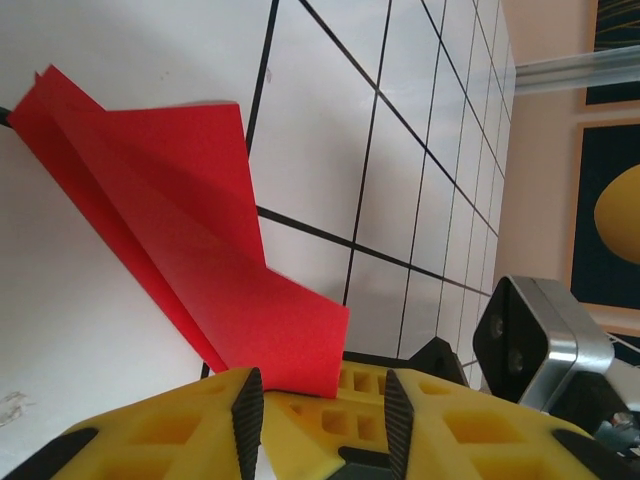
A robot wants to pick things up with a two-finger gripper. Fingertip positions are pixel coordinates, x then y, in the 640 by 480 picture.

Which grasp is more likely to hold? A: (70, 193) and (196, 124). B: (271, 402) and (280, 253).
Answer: B

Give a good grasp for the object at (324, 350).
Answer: [[187, 355], [292, 231]]

